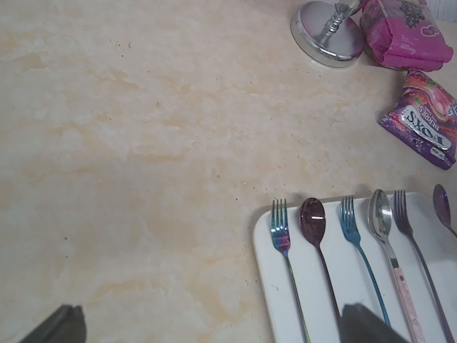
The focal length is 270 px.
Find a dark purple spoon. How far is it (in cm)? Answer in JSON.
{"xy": [312, 209], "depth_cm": 33.4}
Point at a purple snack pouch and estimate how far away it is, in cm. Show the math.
Location: (404, 38)
Endpoints: (370, 48), (431, 14)
Span in the image = √((431 - 370)² + (48 - 14)²) = 70 px
Actual span ≈ 13.2 cm
Depth = focal length × actual span / span in the image = 270 × 13.2 / 70 = 50.9 cm
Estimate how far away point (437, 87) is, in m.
0.479
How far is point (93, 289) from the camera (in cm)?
25.8
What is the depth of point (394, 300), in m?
0.329
